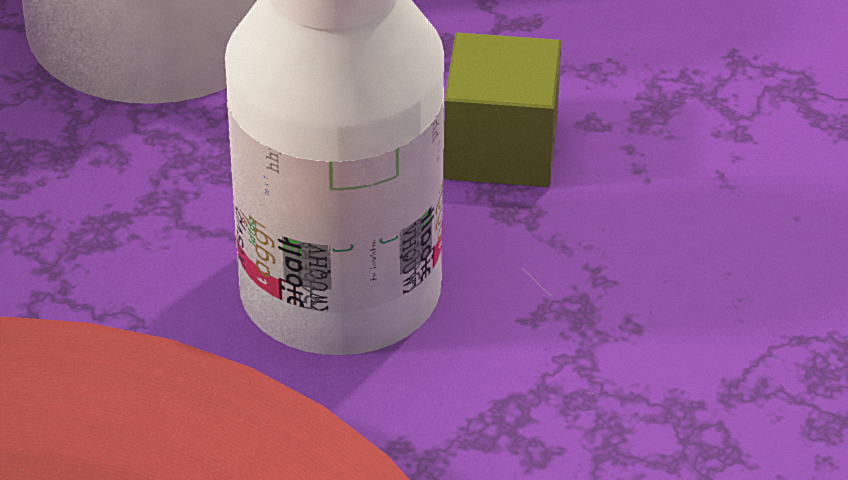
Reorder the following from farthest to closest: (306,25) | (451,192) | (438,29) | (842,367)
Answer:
(438,29)
(451,192)
(842,367)
(306,25)

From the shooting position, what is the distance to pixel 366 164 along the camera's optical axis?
59.1 centimetres

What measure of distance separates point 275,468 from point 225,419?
18mm

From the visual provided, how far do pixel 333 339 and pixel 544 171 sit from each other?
81 millimetres

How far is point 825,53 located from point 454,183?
0.117 metres

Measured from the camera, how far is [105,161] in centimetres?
68.4

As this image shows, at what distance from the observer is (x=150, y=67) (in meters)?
0.692

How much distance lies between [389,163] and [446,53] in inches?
5.07

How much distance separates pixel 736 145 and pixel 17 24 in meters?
0.203

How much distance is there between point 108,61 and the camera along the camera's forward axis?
69.2 centimetres

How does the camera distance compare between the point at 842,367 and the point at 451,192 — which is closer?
the point at 842,367

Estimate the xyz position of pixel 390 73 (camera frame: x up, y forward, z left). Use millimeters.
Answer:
(37, 583, 8)

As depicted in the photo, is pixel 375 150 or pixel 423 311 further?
pixel 423 311

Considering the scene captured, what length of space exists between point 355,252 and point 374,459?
5.6cm

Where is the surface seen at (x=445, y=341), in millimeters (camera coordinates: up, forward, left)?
(-25, 635, -5)

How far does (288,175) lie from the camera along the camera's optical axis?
595 mm

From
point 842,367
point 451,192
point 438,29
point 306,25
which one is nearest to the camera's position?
point 306,25

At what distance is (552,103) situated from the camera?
65.8 cm

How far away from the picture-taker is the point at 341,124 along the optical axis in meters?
0.582

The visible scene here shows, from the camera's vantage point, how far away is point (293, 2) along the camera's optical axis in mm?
574

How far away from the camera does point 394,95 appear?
584mm

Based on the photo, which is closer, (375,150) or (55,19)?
(375,150)

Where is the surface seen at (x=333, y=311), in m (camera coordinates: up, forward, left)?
(-0.017, 0.622, 0.022)
